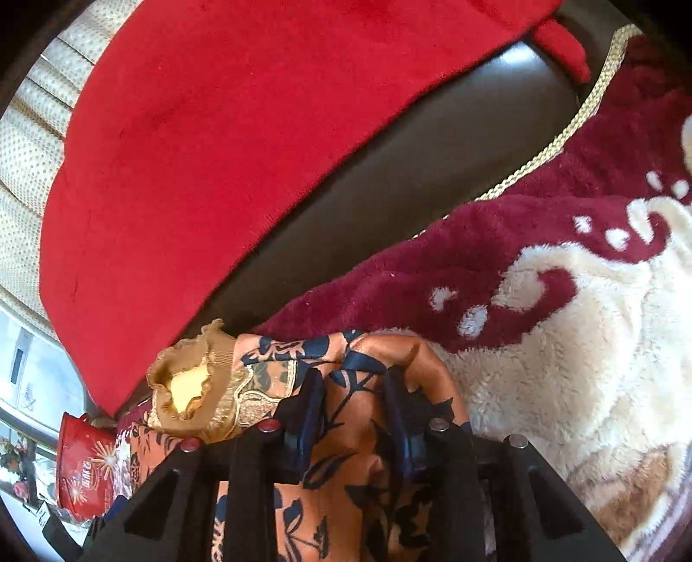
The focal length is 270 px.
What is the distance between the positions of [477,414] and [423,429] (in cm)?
5.6

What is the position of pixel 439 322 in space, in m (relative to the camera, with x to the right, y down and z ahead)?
(0.050, 0.012, 0.143)

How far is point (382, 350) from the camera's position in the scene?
0.121 metres

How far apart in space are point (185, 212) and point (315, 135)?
0.387 feet

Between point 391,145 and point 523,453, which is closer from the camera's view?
point 523,453

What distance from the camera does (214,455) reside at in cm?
6.1

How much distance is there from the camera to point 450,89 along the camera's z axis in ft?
0.370

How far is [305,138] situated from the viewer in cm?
14.2

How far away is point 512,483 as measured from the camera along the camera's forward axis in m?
0.049

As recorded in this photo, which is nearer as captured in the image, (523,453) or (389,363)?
(523,453)

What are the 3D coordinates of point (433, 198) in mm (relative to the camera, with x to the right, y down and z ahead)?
(54, -66, 155)

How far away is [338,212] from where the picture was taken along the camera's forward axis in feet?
0.533

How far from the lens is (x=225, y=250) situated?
18.4 cm

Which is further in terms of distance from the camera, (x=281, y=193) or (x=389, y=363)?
(x=281, y=193)

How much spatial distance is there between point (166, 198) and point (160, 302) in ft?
0.353

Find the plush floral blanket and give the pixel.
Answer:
(583,346)

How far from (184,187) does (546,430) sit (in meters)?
0.272

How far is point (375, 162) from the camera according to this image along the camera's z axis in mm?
144
